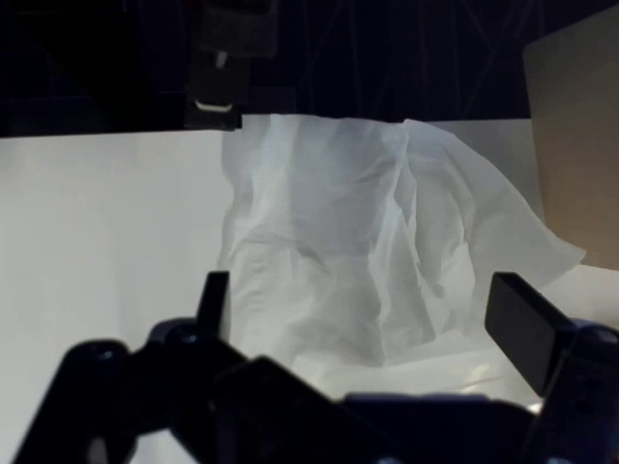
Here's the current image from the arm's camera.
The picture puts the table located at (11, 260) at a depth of 264 millimetres.
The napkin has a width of 207 millimetres.
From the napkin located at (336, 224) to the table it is 186 millimetres.
